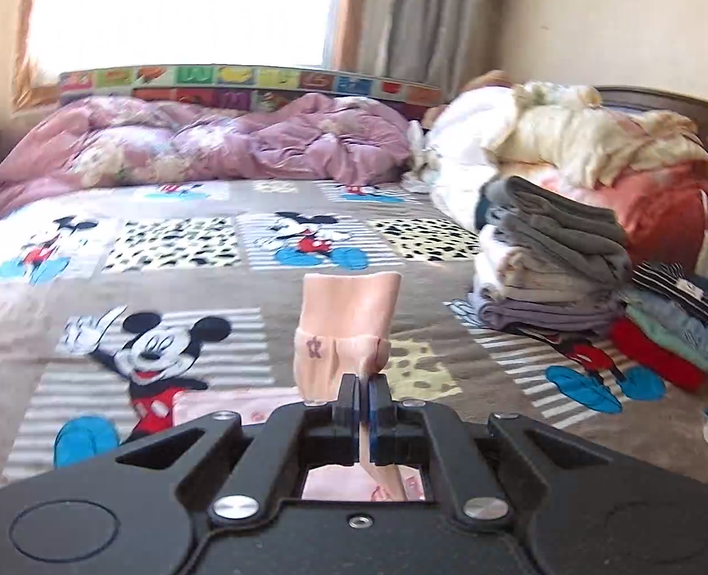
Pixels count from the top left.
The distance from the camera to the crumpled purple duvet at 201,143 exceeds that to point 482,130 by 0.28 meters.
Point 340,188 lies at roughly 1.39 meters from the camera.
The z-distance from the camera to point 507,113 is 1.02 meters.
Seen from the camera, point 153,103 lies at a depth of 1.44 meters.
